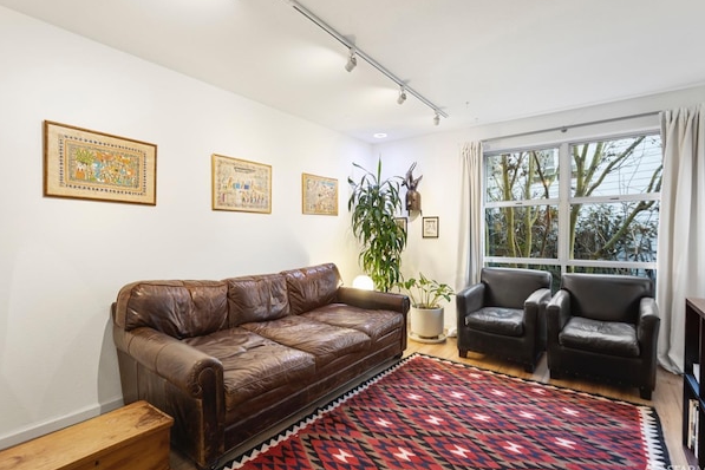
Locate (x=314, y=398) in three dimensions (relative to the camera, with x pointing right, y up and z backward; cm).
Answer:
(-27, -118, -250)

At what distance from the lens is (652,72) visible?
2933mm

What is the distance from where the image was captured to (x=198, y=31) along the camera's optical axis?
7.42 feet

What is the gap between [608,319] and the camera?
10.9 ft

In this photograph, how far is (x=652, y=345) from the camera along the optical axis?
268 cm

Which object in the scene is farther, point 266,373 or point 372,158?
point 372,158

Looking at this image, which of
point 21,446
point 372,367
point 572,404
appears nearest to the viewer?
point 21,446

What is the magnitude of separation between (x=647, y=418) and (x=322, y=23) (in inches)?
136

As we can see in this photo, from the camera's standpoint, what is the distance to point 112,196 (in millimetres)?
2482

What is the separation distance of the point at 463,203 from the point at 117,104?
370 cm

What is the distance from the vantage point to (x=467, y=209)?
4351 mm

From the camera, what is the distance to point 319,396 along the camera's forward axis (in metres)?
2.54

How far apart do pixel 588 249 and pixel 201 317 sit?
3.99m

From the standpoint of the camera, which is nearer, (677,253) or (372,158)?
(677,253)

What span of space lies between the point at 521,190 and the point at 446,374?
2.44 metres

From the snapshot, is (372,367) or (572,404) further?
(372,367)

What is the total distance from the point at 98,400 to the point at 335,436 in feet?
5.62

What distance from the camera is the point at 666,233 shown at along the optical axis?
329 centimetres

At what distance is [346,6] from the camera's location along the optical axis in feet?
6.68

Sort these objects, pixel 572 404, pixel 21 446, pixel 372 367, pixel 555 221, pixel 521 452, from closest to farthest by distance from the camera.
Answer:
pixel 21 446, pixel 521 452, pixel 572 404, pixel 372 367, pixel 555 221

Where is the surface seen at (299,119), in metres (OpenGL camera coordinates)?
(-0.63, 1.36, -4.02)

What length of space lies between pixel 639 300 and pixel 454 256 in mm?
1890

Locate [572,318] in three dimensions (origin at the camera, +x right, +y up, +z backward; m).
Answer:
(2.14, -0.81, -3.41)
